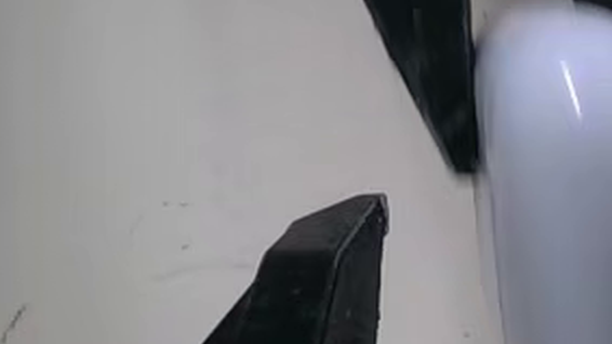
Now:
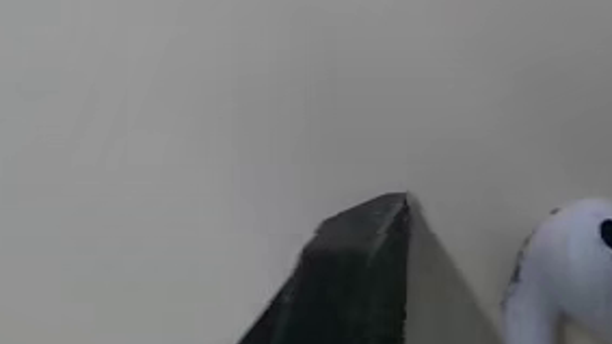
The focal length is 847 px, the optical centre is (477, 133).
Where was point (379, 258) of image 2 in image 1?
on the gripper
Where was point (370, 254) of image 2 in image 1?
on the gripper
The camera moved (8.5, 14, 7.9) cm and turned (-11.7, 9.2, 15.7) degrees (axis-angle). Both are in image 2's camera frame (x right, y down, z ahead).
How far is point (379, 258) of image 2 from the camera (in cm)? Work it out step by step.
Match in image 1: it moves with the camera, so can't triangulate
Depth by eye ≈ 7.9 cm
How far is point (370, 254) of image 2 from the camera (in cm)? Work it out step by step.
Match in image 1: it moves with the camera, so can't triangulate
Depth by eye ≈ 7.8 cm
